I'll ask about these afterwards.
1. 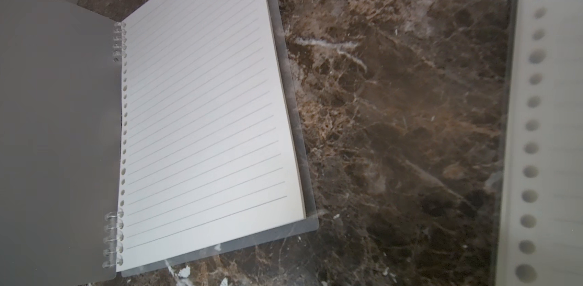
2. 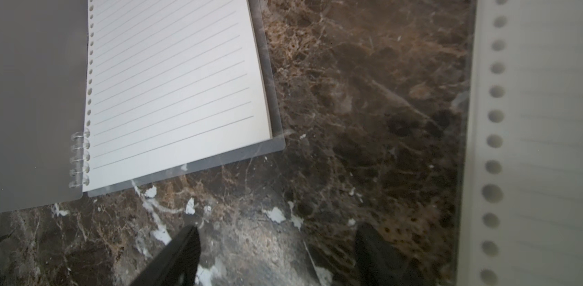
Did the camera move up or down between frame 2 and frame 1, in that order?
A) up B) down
A)
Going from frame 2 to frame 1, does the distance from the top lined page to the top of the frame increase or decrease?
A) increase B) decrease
A)
